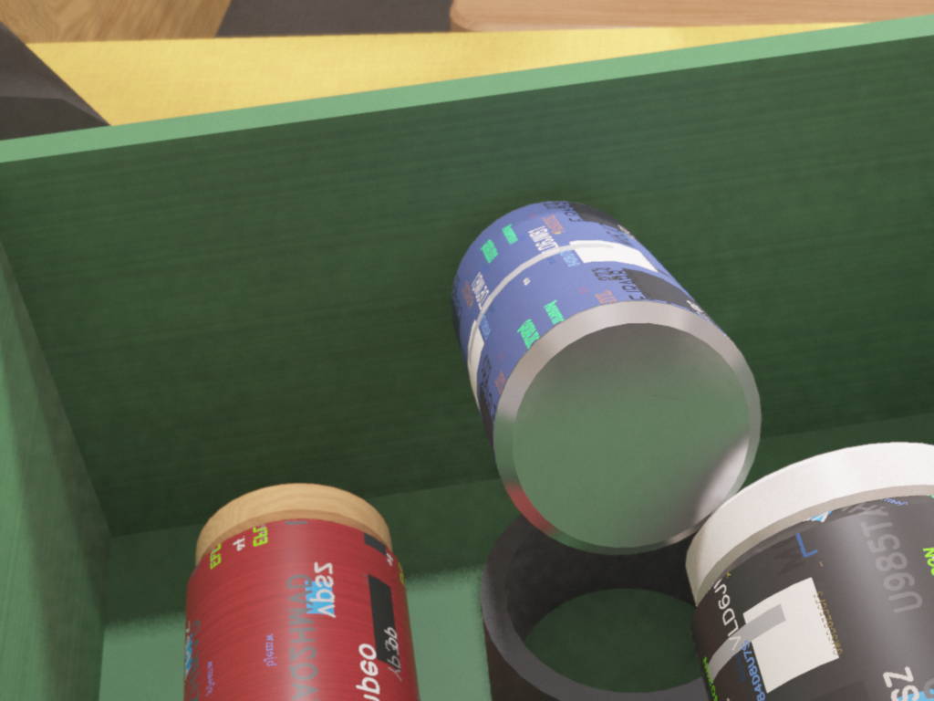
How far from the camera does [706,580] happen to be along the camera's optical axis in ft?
1.101

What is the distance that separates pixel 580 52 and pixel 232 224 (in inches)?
15.10

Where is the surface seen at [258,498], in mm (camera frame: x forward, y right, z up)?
(432, -66, -47)

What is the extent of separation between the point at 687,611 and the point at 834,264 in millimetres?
130

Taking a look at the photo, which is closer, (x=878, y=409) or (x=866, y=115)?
(x=866, y=115)

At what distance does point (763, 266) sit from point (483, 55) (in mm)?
342

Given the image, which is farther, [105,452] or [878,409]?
[878,409]

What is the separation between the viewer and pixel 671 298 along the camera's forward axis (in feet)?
1.084

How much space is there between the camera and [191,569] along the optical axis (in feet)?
1.640

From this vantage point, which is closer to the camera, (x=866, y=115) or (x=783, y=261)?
(x=866, y=115)

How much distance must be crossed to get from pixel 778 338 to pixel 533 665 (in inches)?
6.46

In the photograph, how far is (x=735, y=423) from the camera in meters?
0.329

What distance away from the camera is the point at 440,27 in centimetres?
218.9

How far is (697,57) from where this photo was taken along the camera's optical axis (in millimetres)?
420

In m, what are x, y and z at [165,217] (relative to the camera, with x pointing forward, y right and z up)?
(0.425, -0.094, 0.041)

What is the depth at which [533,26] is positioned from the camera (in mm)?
1228

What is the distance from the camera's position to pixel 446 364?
0.481 m
